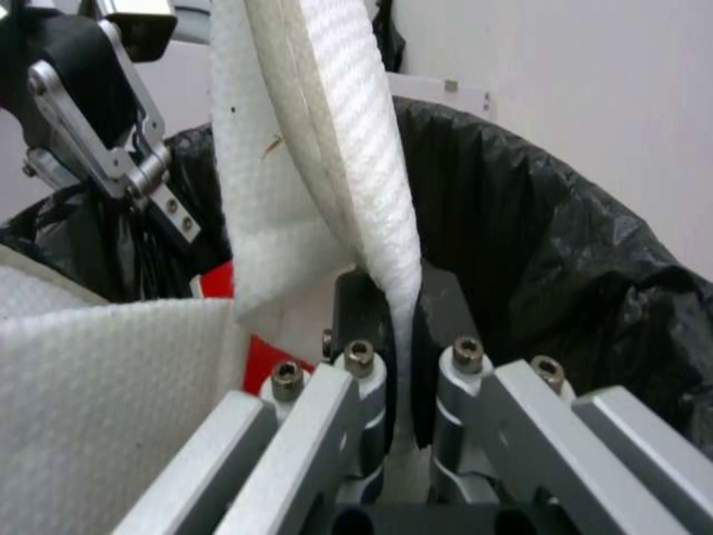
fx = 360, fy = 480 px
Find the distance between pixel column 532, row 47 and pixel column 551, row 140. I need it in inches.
7.8
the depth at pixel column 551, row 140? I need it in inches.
37.8
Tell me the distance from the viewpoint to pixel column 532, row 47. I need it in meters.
0.982
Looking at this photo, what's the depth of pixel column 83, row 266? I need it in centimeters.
18.1
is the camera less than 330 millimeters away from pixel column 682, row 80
no
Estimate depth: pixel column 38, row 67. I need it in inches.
6.0
